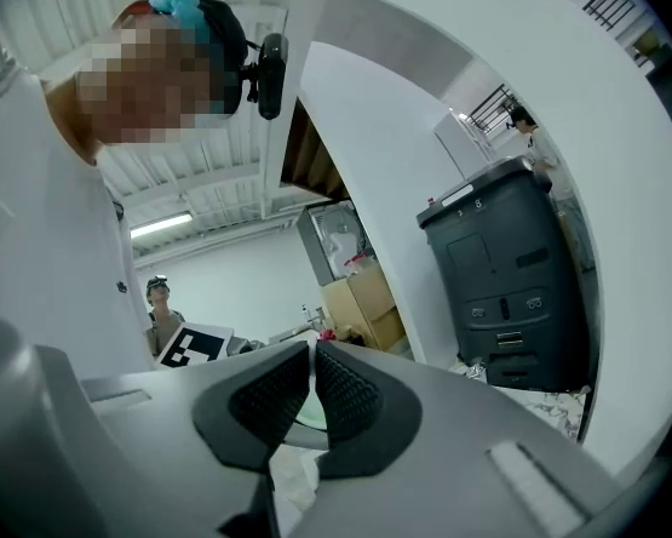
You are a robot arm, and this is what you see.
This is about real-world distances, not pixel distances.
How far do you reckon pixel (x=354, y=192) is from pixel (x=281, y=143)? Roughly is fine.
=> about 47 in
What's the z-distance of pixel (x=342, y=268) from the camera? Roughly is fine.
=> about 69 in
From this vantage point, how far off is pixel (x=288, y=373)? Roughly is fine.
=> about 3 in
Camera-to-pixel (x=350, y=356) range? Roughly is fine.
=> about 4 in
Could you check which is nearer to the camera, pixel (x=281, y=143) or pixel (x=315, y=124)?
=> pixel (x=315, y=124)
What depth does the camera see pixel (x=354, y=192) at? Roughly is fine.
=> about 39 in
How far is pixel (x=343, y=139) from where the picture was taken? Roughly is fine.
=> about 39 in
